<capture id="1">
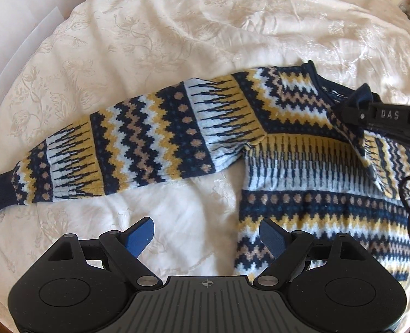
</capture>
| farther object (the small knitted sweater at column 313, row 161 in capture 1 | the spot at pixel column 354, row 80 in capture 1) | The spot at pixel column 354, row 80 in capture 1 |
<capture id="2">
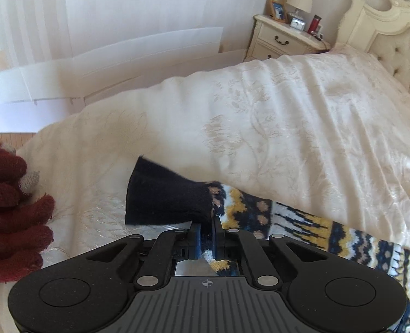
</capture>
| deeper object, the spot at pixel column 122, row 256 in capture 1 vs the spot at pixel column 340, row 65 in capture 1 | The spot at pixel column 340, row 65 in capture 1 |
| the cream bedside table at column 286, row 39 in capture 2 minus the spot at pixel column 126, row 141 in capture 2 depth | 919mm |
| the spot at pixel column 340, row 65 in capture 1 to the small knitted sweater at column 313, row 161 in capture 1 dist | 252mm |
